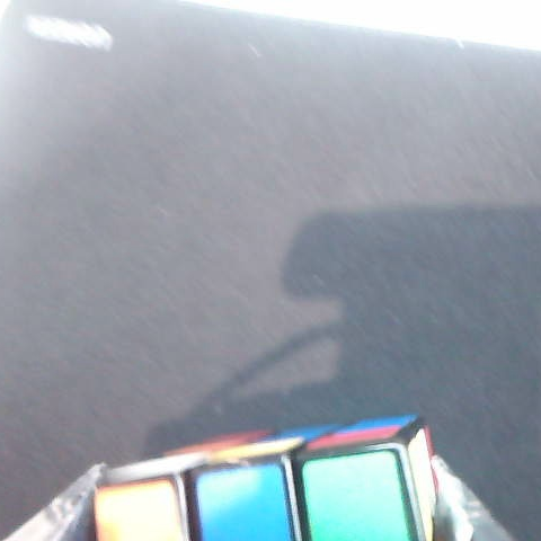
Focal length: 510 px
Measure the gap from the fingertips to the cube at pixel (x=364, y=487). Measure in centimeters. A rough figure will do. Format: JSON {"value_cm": 2}
